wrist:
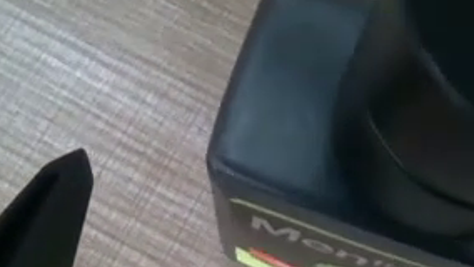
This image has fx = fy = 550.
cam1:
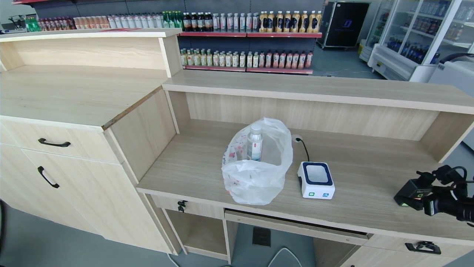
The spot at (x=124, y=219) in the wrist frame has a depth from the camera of 6.9 in.
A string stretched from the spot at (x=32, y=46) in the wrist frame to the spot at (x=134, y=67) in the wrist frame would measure 1.4 in.
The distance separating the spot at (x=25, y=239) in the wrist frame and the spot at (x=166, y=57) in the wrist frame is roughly 4.4 in.
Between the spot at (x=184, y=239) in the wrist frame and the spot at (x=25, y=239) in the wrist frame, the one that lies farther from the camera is the spot at (x=184, y=239) in the wrist frame.
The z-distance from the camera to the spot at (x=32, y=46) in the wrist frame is 7.7 in.
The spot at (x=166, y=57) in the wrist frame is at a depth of 7.6 in.
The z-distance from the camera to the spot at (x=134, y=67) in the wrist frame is 7.6 in.
